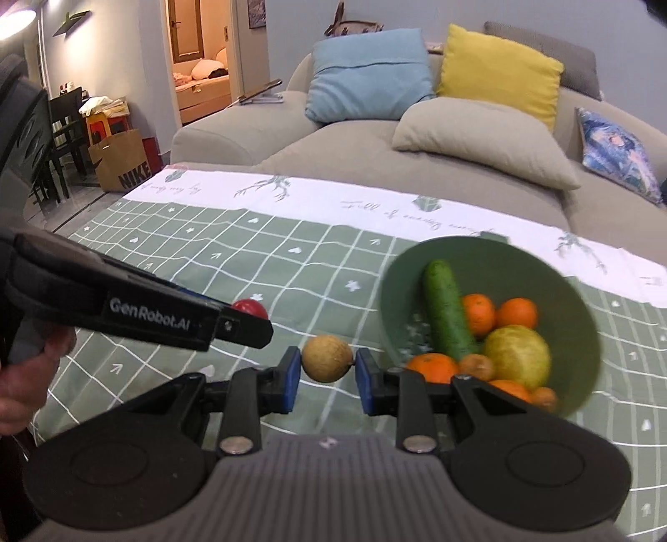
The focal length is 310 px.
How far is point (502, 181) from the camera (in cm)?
56.6
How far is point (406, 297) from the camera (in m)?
0.280
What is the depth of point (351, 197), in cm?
51.9
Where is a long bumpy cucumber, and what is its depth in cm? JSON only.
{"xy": [447, 312], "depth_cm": 24.5}
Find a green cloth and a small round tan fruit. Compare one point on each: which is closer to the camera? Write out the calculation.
Green cloth: at (249, 259), depth ≈ 39.0 cm
Small round tan fruit: at (327, 358), depth ≈ 14.1 cm
Depths: 14.1 < 39.0
Closer: small round tan fruit
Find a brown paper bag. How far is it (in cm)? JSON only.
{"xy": [120, 162], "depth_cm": 152.1}
